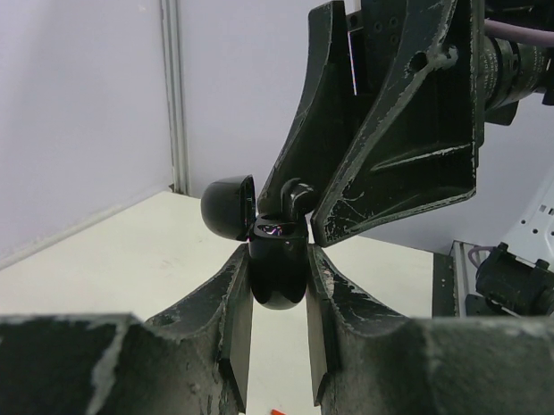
Q: Please tell me the depth of the point at (149, 35) as seen from the camera.
Options: 80.6 cm | 169.6 cm | 357.0 cm
A: 80.6 cm
Q: Please tell me the depth of the point at (89, 309) as seen from the camera.
Options: 87.4 cm | 52.8 cm | 144.6 cm | 31.9 cm
A: 52.8 cm
Q: Please tell me the depth of the point at (533, 264) as seen from the camera.
Options: 41.5 cm | 90.0 cm
A: 41.5 cm
Q: Please tell me the depth of the point at (76, 210) as seen from the camera.
Options: 72.9 cm | 307.8 cm | 149.8 cm
A: 72.9 cm
Q: Please tell me the depth of the point at (10, 101) as seen from the camera.
Options: 123.8 cm | 57.0 cm | 12.1 cm | 26.2 cm
A: 57.0 cm
Q: Please tell me the depth of the point at (96, 299) as seen from the camera.
Options: 259.9 cm | 92.3 cm | 55.0 cm | 154.9 cm
A: 55.0 cm
